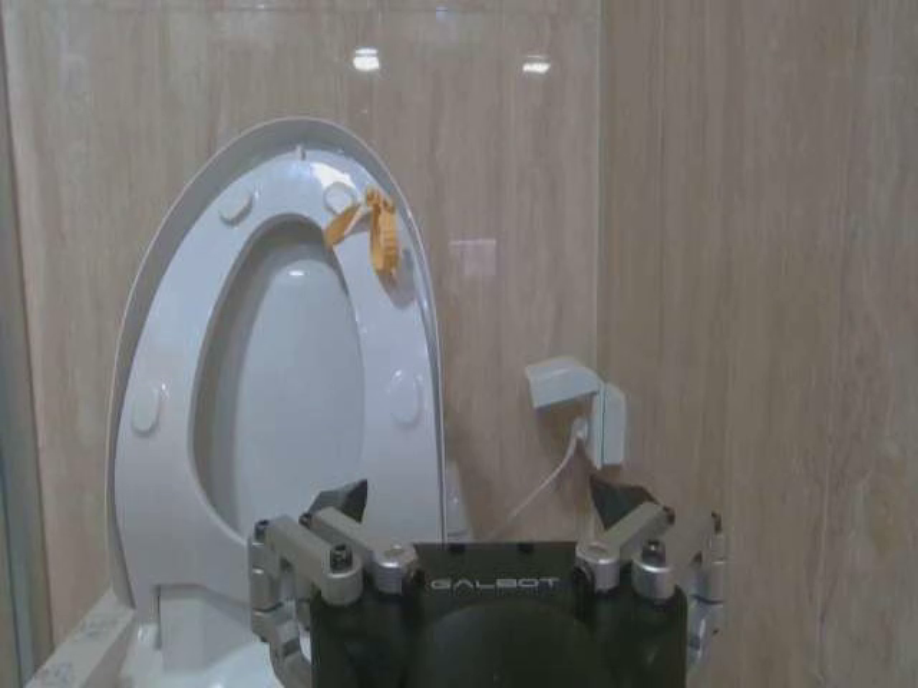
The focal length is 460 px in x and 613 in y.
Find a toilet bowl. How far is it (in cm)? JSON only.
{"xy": [278, 364], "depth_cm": 60.0}
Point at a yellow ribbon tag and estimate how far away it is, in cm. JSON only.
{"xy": [377, 207], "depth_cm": 55.1}
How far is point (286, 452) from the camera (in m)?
0.597
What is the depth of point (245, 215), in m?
0.576
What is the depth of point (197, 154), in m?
0.847
